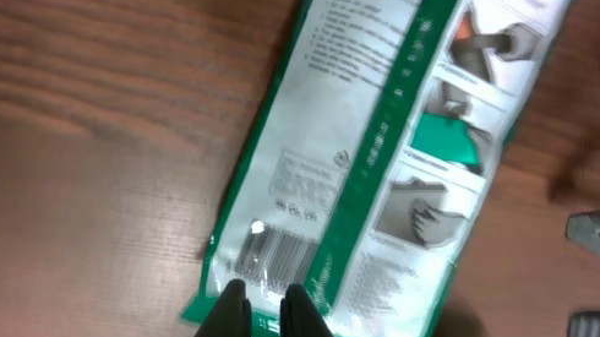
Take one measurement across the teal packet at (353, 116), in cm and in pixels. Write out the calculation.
True span ≈ 13.2 cm
Endpoints: (271, 85), (494, 171)
Span in the image = √((494 − 271)² + (171 − 85)²) = 239 px
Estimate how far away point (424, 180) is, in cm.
21.1
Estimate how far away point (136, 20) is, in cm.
20.3
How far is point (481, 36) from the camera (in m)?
0.202
